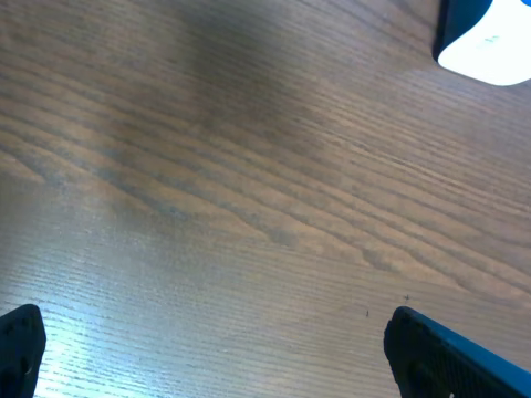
To get my fingers lined up with the white barcode scanner seen at (499,45), which way and how far do I move sideways?
(A) 224mm right (B) 224mm left
Answer: A
What distance along the pointing axis separates the jaws from the white barcode scanner seen at (499,45)?
(A) 233mm (B) 360mm (C) 151mm
Answer: A
